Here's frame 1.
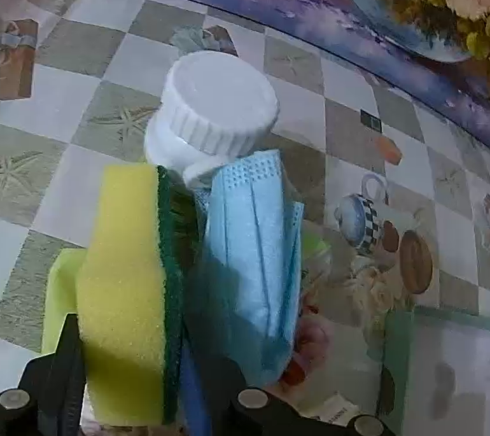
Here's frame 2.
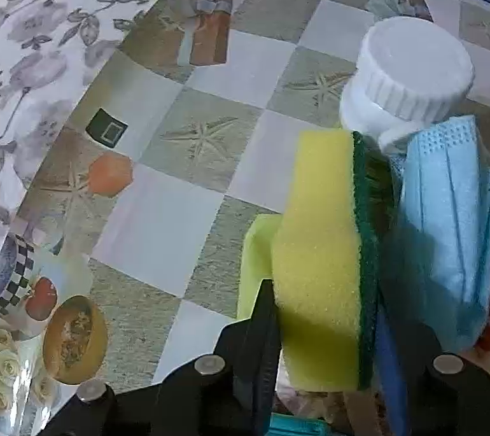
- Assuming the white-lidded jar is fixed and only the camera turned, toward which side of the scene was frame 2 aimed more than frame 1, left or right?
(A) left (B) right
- A
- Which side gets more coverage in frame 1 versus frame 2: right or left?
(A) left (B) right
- B
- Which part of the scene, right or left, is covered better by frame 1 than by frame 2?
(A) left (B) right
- B
